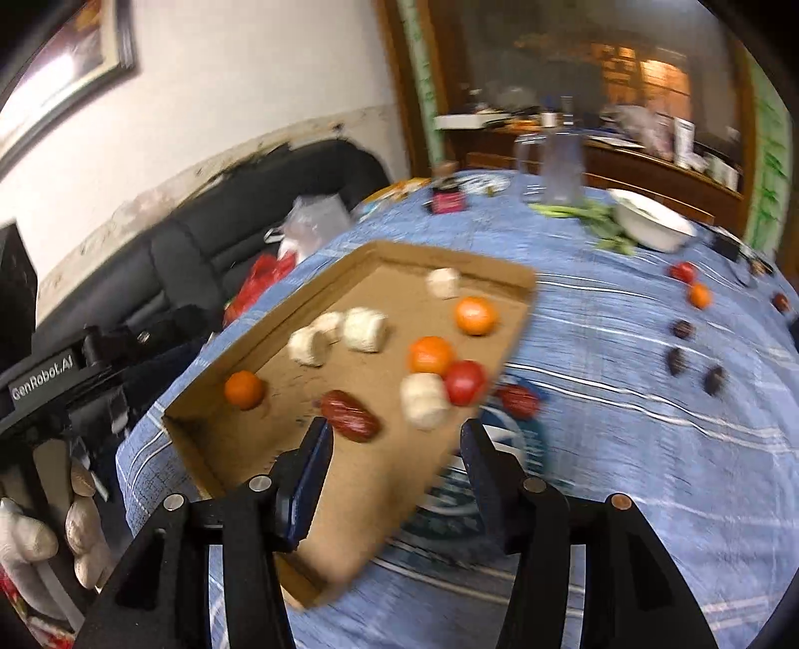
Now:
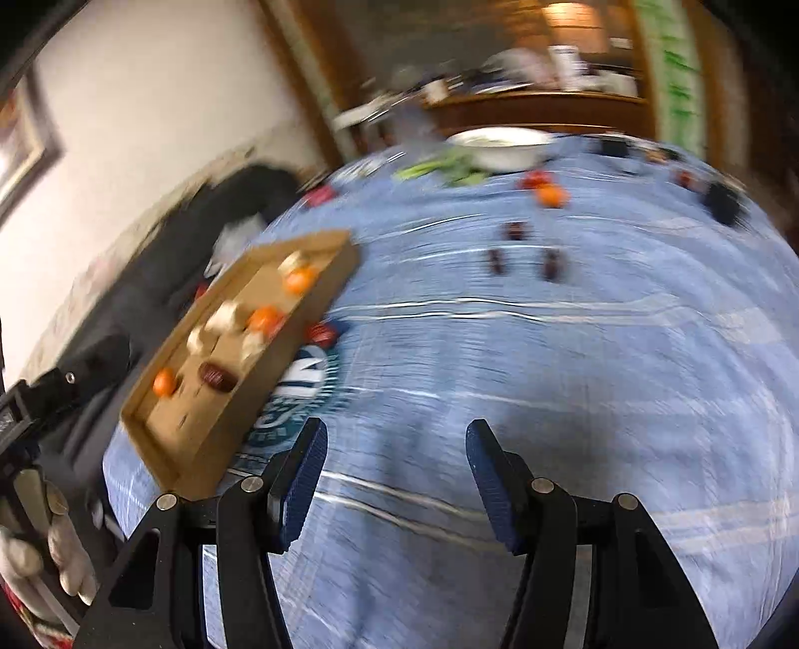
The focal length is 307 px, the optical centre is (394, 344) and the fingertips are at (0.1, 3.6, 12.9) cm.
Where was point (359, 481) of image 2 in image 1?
[581, 590]
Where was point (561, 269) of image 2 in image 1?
[719, 384]
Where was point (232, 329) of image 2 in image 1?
[363, 348]
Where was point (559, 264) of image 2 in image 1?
[719, 379]
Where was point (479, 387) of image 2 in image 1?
[677, 497]
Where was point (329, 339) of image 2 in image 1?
[528, 409]
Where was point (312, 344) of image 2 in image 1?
[499, 407]
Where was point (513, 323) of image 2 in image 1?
[692, 434]
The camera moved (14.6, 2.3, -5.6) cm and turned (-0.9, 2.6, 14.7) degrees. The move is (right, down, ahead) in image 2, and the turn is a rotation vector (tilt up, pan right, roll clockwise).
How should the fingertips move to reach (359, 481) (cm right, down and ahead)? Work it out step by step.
Match in image 1: (581, 590)
Lens distortion: too large to triangulate
Depth by eye ≈ 16.7 cm
Right of the camera ≈ -2.1 cm
Down from the camera ≈ 8.1 cm
Offset = (right, down, depth) - fingertips = (-2.1, 8.1, 16.7) - (0.1, 3.6, 12.9) = (-2.2, 4.5, 3.8) cm
Between the fingers? no
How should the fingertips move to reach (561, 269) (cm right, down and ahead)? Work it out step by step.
Match in image 1: (719, 384)
Lens distortion: too large to triangulate
Depth by eye ≈ 21.8 cm
Right of the camera ≈ 13.5 cm
Down from the camera ≈ -6.1 cm
Offset = (right, down, depth) - fingertips = (13.5, -6.1, 21.8) - (0.1, 3.6, 12.9) = (13.4, -9.7, 8.9) cm
Between the fingers? no
